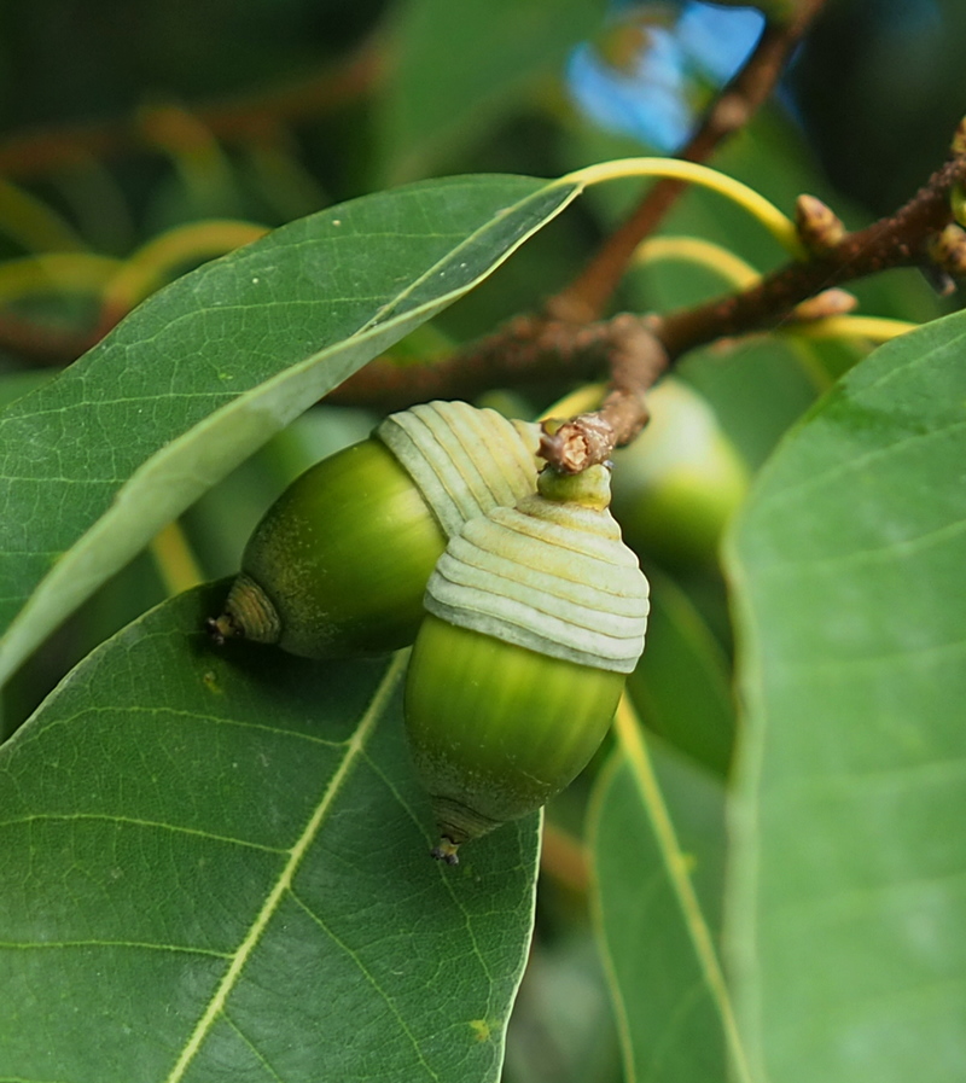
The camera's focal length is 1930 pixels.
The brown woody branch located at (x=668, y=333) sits 6.0 in from the camera.
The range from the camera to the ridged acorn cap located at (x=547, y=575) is 4.6 in.
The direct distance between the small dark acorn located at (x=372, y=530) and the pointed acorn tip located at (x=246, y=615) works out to 0.4 in.
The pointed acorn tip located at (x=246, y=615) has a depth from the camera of 4.9 in.
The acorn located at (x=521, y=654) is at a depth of 4.5 in.
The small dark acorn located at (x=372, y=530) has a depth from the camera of 4.8 in.
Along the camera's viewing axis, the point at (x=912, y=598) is 4.3 in out.
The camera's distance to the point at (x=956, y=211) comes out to 5.1 in.
